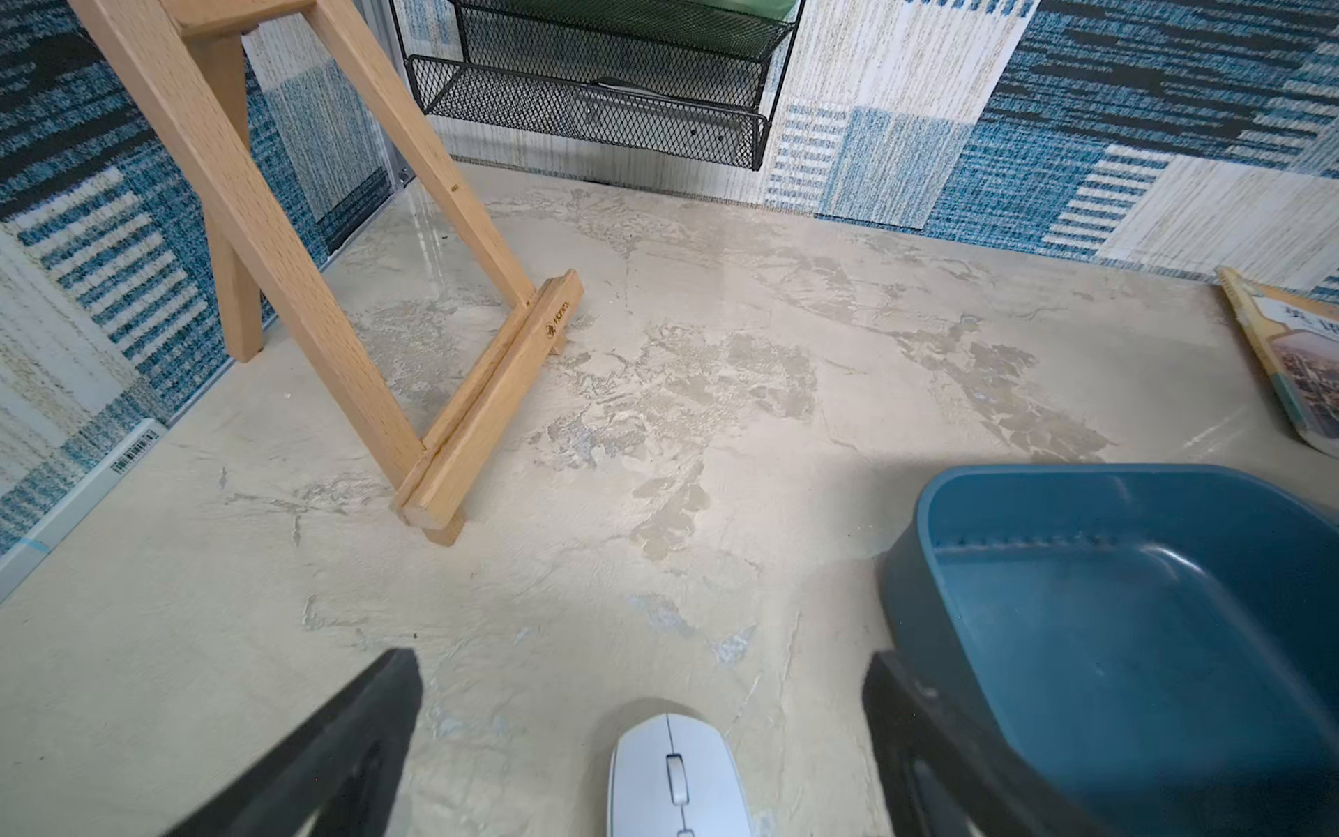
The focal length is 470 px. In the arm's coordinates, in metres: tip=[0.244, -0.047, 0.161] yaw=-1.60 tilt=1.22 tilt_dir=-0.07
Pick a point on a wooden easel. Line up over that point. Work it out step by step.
Wooden easel: pixel (169, 44)
Spot straight below the gripper: (613, 768)
Error right in the image ≈ -0.163 m
Error up in the image ≈ 0.159 m
Image right, in the arm's axes = (cos(yaw), sin(yaw)) = (cos(-1.60), sin(-1.60)) = (-0.029, -1.000)
Image up, in the arm's axes = (-sin(yaw), cos(yaw)) = (1.000, -0.029)
Move = error right × image right + error up × image up = -0.163 × (-0.029, -1.000) + 0.159 × (1.000, -0.029) = (0.164, 0.158) m
Goal = tip + move = (0.244, -0.047) + (0.164, 0.158) = (0.408, 0.111) m
Distance to move = √(0.164² + 0.158²) = 0.228 m
Lined up already (within 0.02 m)? 0.228 ≥ 0.02, so no
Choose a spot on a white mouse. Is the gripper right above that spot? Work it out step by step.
White mouse: pixel (676, 789)
Spot straight below the gripper: (613, 768)
Error right in the image ≈ 0.025 m
Error up in the image ≈ -0.006 m
Image right, in the arm's axes = (cos(yaw), sin(yaw)) = (cos(-1.60), sin(-1.60)) = (-0.029, -1.000)
Image up, in the arm's axes = (-sin(yaw), cos(yaw)) = (1.000, -0.029)
Move = error right × image right + error up × image up = 0.025 × (-0.029, -1.000) + (-0.006) × (1.000, -0.029) = (-0.007, -0.025) m
Goal = tip + move = (0.244, -0.047) + (-0.007, -0.025) = (0.237, -0.072) m
Distance to move = √((-0.007)² + (-0.025)²) = 0.026 m
Lined up (within 0.02 m)? 0.026 ≥ 0.02, so no
